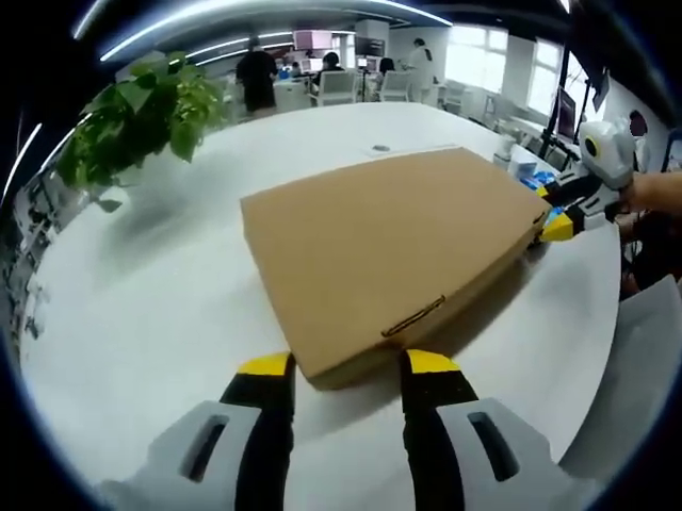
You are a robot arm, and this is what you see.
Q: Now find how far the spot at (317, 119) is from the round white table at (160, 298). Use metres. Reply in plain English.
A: approx 0.70 meters
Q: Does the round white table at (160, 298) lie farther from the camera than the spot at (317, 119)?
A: No
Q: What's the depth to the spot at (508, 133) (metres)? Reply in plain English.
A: 1.78 meters.
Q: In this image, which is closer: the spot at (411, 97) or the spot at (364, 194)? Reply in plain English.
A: Looks like the spot at (364, 194).
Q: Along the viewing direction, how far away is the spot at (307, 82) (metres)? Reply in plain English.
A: Its depth is about 2.11 meters.
